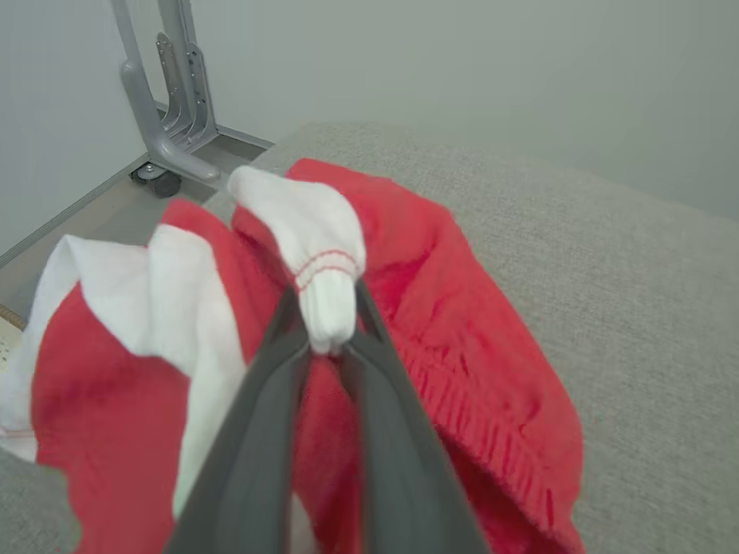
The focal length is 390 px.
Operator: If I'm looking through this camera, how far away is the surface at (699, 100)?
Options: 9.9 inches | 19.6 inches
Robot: 19.6 inches
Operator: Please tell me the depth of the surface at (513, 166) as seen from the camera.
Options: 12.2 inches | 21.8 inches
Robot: 12.2 inches
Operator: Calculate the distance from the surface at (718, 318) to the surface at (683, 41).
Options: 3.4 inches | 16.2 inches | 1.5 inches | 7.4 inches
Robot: 16.2 inches
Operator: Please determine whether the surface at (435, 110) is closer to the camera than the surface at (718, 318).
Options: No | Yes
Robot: No
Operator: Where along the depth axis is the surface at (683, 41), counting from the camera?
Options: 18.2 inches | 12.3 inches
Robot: 18.2 inches
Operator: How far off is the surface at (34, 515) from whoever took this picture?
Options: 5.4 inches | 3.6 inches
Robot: 5.4 inches
